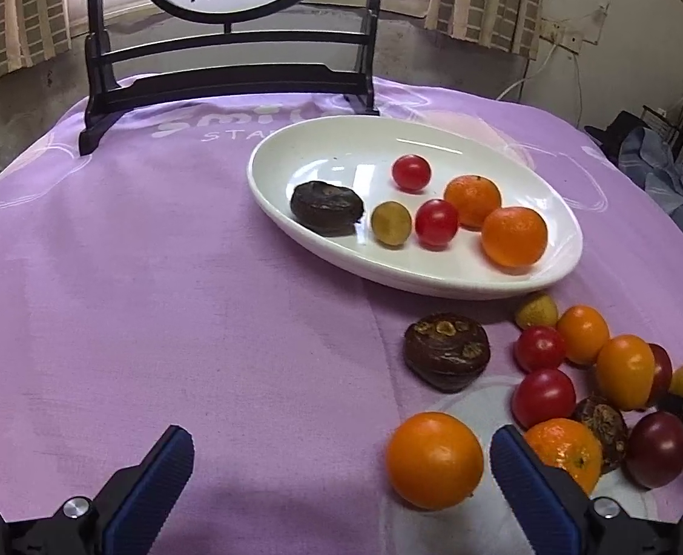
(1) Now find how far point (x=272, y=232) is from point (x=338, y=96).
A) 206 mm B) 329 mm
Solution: B
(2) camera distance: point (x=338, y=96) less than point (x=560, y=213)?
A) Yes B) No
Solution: B
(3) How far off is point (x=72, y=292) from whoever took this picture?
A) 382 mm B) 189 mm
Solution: B
